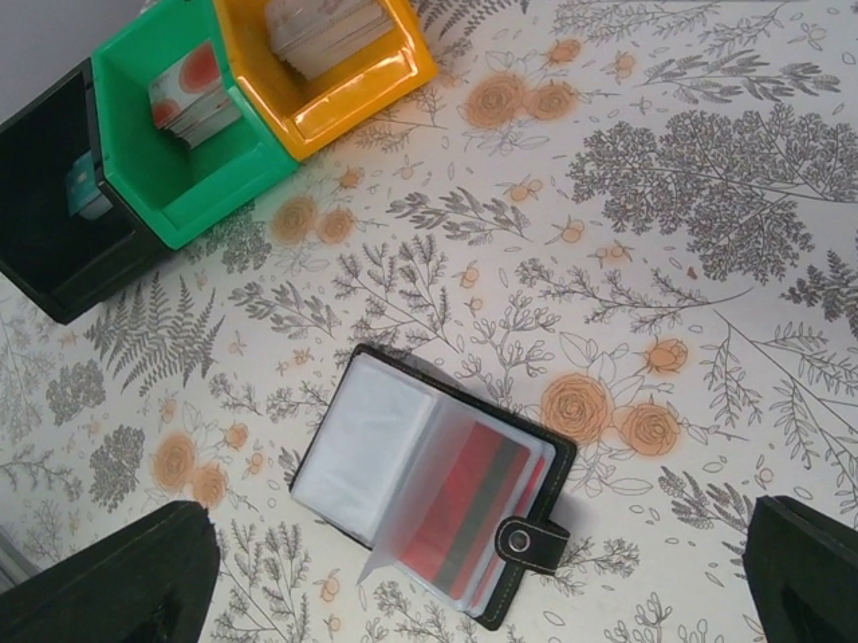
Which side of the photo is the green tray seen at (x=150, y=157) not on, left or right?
Right
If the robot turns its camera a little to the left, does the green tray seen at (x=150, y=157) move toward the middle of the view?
Yes
